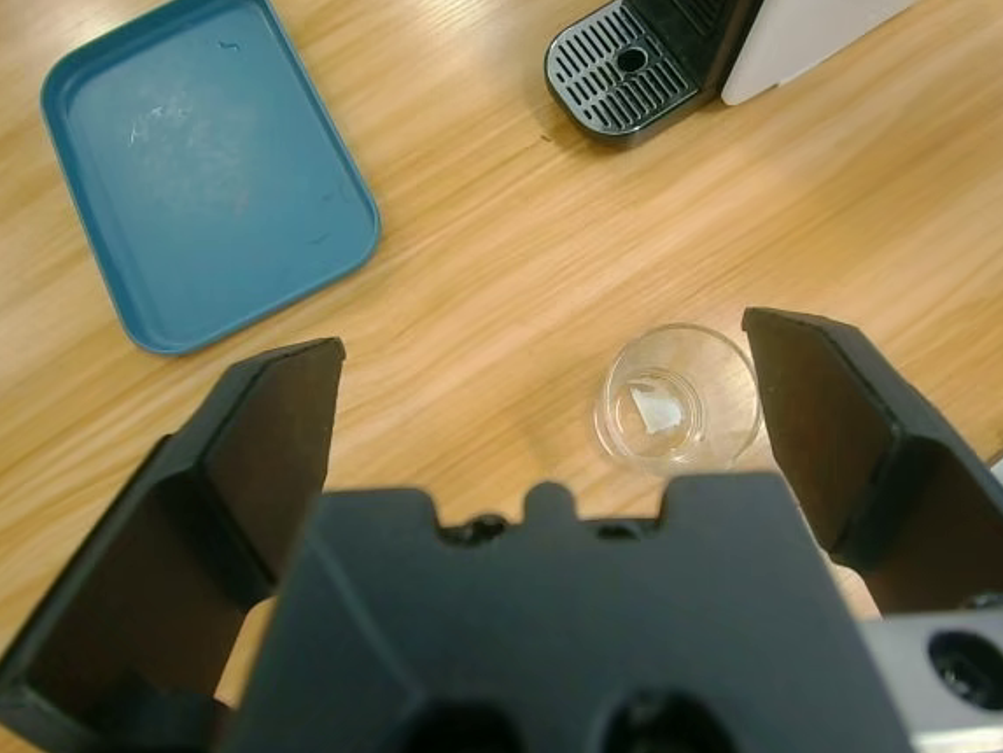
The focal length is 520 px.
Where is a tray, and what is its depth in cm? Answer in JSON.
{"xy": [223, 202], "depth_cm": 34.0}
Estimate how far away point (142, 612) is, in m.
0.065
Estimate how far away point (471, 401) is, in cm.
32.1
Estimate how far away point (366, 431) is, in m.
0.319
